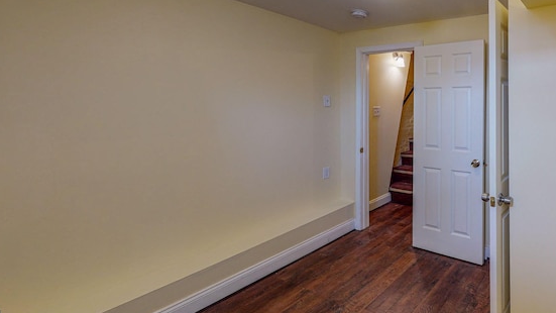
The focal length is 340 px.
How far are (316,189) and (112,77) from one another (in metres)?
2.38

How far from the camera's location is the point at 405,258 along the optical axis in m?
3.25

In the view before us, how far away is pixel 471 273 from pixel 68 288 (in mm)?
3033

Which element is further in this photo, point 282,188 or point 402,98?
point 402,98

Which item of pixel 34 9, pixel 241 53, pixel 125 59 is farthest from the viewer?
pixel 241 53

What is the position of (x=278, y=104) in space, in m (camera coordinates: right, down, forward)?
(0.00, -0.49, 3.16)

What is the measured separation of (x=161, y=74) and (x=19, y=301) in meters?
1.51

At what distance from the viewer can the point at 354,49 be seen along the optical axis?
3.80 meters

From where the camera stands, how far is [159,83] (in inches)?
88.2

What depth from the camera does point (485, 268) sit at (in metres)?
3.06

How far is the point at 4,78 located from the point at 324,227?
2.88 meters

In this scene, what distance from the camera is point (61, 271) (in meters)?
1.86

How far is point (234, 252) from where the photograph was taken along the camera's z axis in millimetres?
2611

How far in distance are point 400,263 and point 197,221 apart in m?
1.89

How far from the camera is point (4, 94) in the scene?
1617 millimetres

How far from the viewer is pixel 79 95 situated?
1.87m

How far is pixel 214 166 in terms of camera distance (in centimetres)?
263

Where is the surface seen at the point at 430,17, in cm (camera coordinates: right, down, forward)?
(142, -130, 319)

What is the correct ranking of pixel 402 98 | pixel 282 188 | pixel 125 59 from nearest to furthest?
pixel 125 59
pixel 282 188
pixel 402 98

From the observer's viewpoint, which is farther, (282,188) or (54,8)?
(282,188)

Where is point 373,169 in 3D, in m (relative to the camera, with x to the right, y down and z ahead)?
(1.34, 0.17, 4.80)

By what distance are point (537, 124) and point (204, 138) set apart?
2023 mm

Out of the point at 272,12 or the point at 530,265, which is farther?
the point at 272,12
